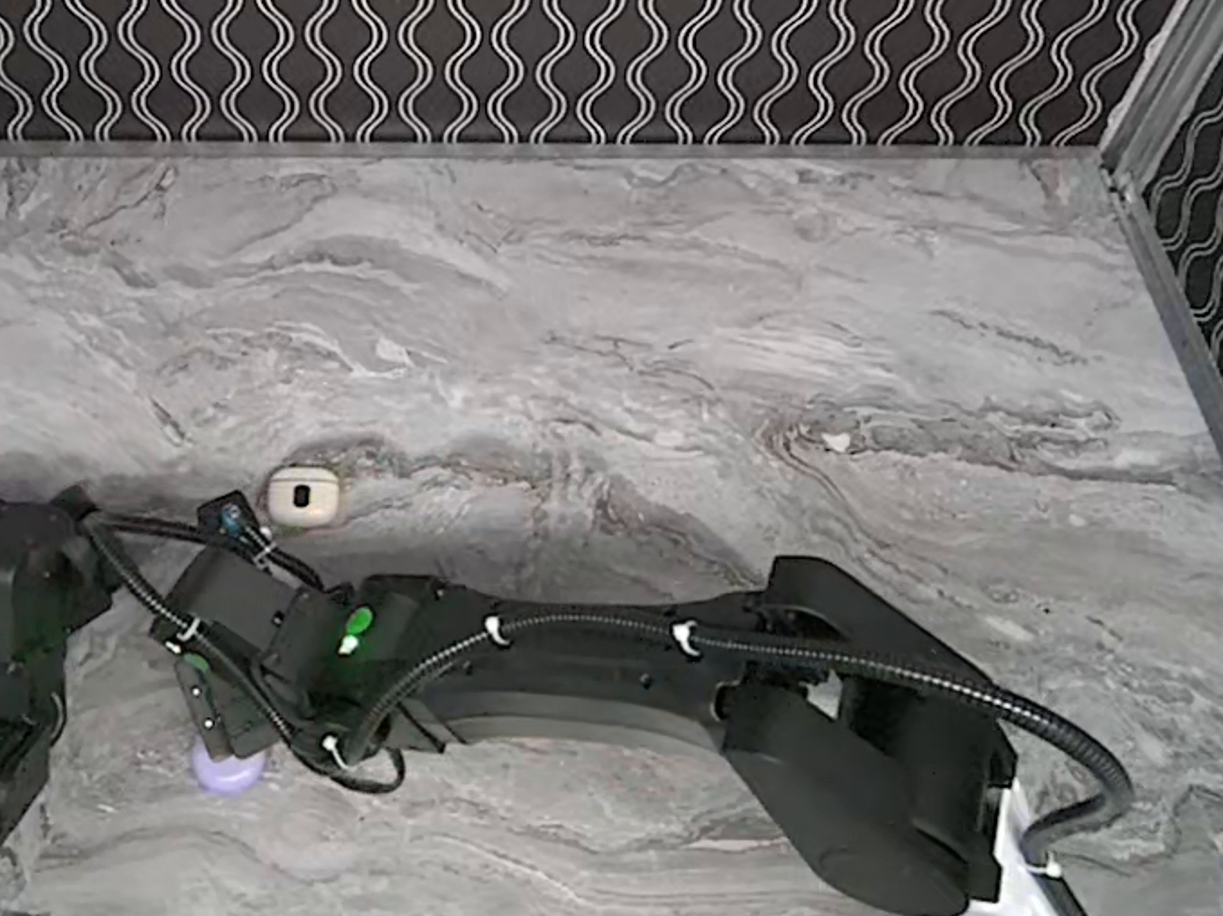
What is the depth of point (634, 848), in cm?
85.5
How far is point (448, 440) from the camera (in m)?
1.038
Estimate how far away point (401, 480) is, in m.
1.015
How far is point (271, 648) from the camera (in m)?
0.691
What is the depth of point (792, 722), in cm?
51.0
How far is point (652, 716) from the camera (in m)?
0.538
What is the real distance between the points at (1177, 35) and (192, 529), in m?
0.922
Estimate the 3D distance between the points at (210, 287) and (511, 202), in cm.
28.0
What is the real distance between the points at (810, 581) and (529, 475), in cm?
48.0
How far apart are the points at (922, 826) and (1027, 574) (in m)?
0.518
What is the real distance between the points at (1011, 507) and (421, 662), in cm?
58.3
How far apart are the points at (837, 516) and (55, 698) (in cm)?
58.6
